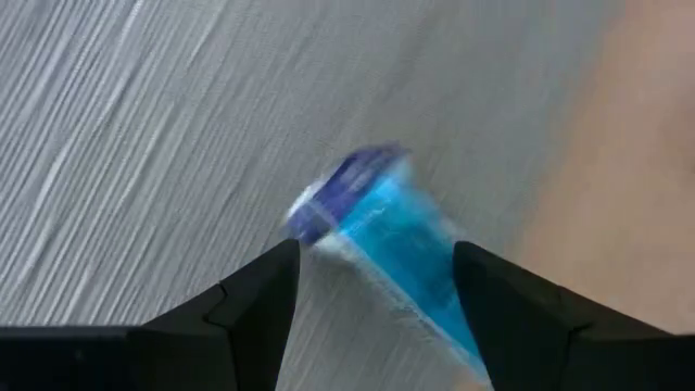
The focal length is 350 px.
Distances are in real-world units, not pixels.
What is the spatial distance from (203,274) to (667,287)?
182mm

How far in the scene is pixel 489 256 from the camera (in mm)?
92

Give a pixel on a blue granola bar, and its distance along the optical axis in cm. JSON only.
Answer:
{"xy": [386, 244], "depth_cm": 11.1}

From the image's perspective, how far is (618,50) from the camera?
0.455 feet

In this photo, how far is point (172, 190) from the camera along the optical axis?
0.11m

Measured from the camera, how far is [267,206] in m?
0.12

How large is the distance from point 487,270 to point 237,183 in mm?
80

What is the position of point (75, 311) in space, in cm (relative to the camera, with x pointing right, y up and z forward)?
(-8.6, -3.5, 10.8)

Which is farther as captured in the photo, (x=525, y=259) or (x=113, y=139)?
(x=525, y=259)

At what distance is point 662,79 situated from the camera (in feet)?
0.47

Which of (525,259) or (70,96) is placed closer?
(70,96)

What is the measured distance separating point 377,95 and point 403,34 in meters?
0.02

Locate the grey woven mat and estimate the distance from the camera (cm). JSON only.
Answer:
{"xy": [164, 130], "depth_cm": 11.2}

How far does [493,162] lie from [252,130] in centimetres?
8.7

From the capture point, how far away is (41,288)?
0.350 ft

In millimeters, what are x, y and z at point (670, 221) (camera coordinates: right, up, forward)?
(132, -9, 144)

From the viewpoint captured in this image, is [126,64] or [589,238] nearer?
[126,64]

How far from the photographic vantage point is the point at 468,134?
5.06 inches

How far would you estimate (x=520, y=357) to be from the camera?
0.07 meters
